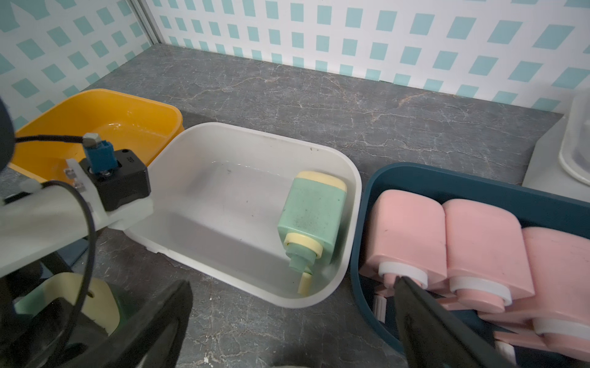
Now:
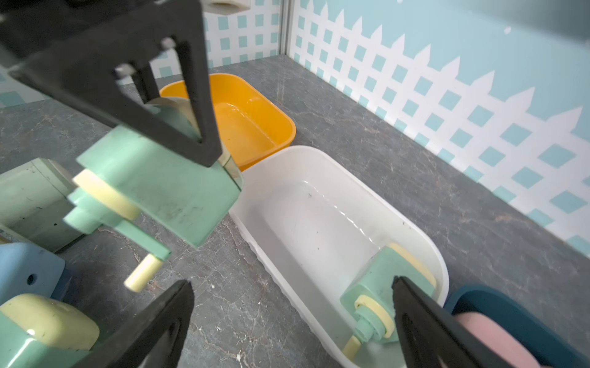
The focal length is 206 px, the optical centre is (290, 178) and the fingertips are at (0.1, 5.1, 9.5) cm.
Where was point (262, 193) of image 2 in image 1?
[178, 194]
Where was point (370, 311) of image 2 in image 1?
[296, 245]
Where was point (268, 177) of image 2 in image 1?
[175, 175]
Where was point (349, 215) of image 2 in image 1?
[268, 169]
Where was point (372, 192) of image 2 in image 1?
[276, 136]
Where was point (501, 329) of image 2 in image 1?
[408, 193]
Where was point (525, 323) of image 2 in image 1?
[428, 176]
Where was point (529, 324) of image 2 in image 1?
[432, 175]
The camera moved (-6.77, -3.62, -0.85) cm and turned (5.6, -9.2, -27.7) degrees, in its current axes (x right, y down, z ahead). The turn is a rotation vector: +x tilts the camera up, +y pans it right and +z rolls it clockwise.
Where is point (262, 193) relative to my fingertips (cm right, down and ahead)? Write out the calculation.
Same point in image 1: (178, 194)
Lens distortion: small
Without the rotation = (178, 194) rotated by (-5.6, 9.2, 27.7) degrees = (217, 169)
Disparity in x = 217 − 262 = -45 px
Pixels from centre = 217 − 290 = -73 px
Depth = (focal length × move right − pixels from centre × move ahead) ÷ disparity = (206 × (-6.77) − (-73) × (-0.85)) ÷ (-45) = (-1394.62 − 62.05) ÷ (-45) = -1456.67 ÷ (-45) = 32.4 cm
Right of the camera ≈ -4.3 cm
Down from the camera ≈ 2.2 cm
Offset = (right, down, depth) − fingertips = (-4.3, 2.2, 32.4) − (0.1, 5.1, 9.5) = (-4.4, -2.9, 22.9) cm
Is that point where the fingertips would close? no
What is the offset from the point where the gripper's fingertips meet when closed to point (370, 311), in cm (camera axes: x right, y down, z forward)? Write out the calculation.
Same point in image 1: (296, 245)
Lens distortion: small
Without the rotation = (296, 245) rotated by (-5.6, 9.2, 27.7) degrees = (291, 271)
Disparity in x = 291 − 370 = -79 px
Pixels from centre = 291 − 290 = 1 px
Depth = (focal length × move right − pixels from centre × move ahead) ÷ disparity = (206 × (-6.77) − 1 × (-0.85)) ÷ (-79) = (-1394.62 − (-0.85)) ÷ (-79) = -1393.77 ÷ (-79) = 17.6 cm
Right of the camera ≈ 6.8 cm
Down from the camera ≈ 10.6 cm
Offset = (right, down, depth) − fingertips = (6.8, 10.6, 17.6) − (0.1, 5.1, 9.5) = (6.7, 5.5, 8.1) cm
Is that point where the fingertips would close? no
